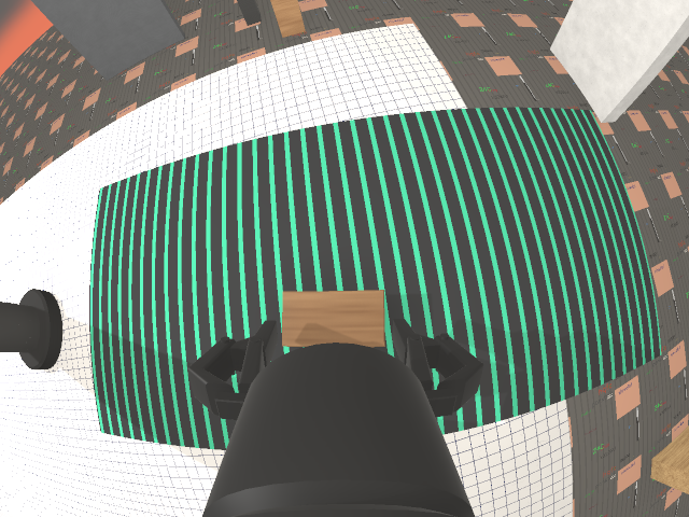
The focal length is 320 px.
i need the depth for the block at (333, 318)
0.18 m
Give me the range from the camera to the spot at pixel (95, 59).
1.22 m
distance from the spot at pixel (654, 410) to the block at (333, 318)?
1.54 m
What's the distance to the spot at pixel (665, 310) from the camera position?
0.83 m
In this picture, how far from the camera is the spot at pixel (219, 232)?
0.23 m
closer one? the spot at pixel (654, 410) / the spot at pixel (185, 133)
the spot at pixel (185, 133)
